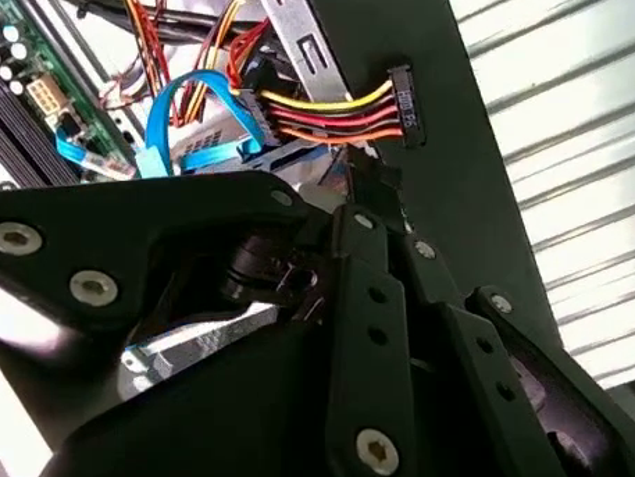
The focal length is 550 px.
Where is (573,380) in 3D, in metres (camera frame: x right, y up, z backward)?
(0.048, -0.027, -0.103)

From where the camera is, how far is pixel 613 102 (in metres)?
0.357

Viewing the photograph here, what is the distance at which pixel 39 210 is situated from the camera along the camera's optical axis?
0.256 feet

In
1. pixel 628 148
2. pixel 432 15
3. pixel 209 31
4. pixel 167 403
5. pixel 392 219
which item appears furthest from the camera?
pixel 628 148

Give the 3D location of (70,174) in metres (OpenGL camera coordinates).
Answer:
(-0.157, 0.041, -0.348)

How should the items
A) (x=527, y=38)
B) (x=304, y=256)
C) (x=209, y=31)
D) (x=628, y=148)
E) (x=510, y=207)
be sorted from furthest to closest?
(x=628, y=148)
(x=527, y=38)
(x=209, y=31)
(x=510, y=207)
(x=304, y=256)

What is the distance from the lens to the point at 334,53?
0.555 feet

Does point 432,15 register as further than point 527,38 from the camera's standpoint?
No

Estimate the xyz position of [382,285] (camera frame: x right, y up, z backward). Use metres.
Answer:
(0.011, -0.008, -0.096)

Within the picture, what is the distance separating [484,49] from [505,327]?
0.271 m

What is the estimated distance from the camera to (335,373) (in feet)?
0.238

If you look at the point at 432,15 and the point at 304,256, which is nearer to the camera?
the point at 304,256

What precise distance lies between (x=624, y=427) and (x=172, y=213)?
0.086 meters

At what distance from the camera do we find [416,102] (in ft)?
0.517

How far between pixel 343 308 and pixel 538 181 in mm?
342

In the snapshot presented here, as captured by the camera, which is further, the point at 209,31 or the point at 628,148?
the point at 628,148

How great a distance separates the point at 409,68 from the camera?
0.153 m

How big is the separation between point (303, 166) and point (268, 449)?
17.9 centimetres

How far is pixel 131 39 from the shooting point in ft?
1.054

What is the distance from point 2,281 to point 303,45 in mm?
125

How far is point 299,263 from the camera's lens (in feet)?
0.375

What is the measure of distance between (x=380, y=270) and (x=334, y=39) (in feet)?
0.283

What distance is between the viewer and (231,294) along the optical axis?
0.112 meters
